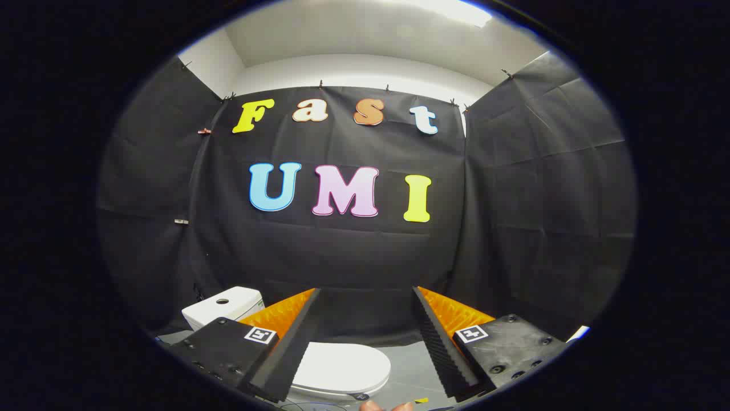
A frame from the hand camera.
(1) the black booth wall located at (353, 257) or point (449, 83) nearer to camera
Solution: The black booth wall located at (353, 257).
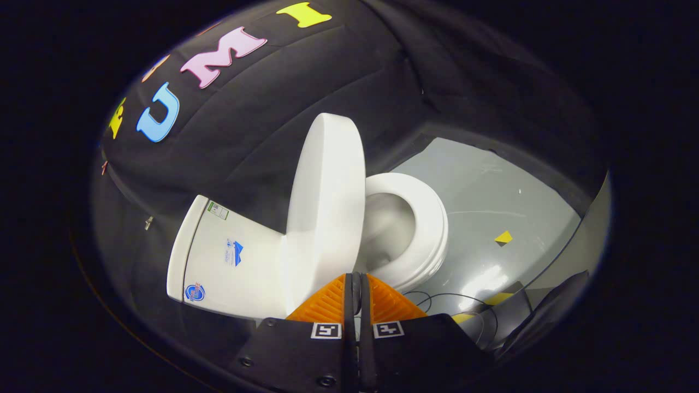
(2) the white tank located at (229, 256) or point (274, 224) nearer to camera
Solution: The white tank located at (229, 256).
